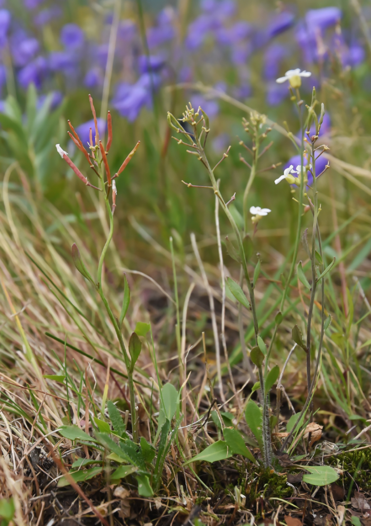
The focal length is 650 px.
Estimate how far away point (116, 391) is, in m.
0.380
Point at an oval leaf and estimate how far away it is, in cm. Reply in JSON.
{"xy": [213, 453], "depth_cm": 31.3}
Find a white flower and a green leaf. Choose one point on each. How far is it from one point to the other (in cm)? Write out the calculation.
White flower: pixel (293, 77), depth ≈ 29.7 cm
Green leaf: pixel (125, 301), depth ≈ 29.3 cm
Offset across the image ≈ 12.7 cm
Depth offset = 29.7 - 29.3 = 0.4 cm
Total distance = √(offset across the image² + depth offset²) = √(12.7² + 0.4²) = 12.7 cm
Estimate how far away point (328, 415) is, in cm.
36.8
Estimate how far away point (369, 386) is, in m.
0.378
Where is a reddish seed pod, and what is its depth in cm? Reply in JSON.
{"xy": [94, 119], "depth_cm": 28.6}
